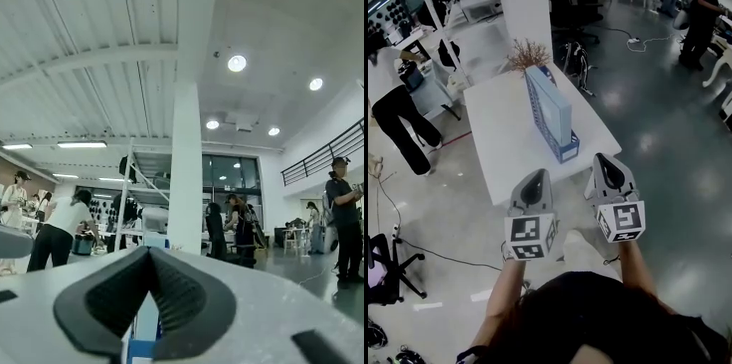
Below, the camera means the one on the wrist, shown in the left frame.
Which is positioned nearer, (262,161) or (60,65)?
(60,65)

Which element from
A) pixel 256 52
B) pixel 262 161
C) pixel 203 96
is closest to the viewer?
pixel 256 52

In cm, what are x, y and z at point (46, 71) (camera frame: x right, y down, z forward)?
(-166.4, -144.8, 112.7)

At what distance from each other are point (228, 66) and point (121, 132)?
3.559 metres

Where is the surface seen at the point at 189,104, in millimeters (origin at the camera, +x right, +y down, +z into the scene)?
(101, -803, 1481)

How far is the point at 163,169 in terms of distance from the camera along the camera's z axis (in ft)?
6.811

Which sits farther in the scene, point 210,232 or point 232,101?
point 232,101

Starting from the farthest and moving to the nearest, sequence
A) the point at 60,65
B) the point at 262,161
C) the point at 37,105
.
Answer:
the point at 262,161, the point at 37,105, the point at 60,65

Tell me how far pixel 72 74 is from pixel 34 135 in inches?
108.23

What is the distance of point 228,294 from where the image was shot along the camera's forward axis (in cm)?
7.2

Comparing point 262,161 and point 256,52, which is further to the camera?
point 262,161

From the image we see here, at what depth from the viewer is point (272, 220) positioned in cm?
616.5

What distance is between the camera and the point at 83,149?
139.76 inches

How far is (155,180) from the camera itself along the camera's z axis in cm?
161.5

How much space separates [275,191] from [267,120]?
3142mm

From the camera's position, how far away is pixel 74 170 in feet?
14.801

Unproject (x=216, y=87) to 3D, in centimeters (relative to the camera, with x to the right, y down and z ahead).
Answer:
(132.0, -327.7, 477.9)

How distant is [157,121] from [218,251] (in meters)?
2.329

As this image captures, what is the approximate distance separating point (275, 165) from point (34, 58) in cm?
877.3

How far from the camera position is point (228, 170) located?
7.289m

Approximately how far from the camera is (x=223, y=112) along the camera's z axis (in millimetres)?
5997

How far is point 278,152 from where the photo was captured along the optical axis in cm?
716.6

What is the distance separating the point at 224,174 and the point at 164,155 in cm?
599.6
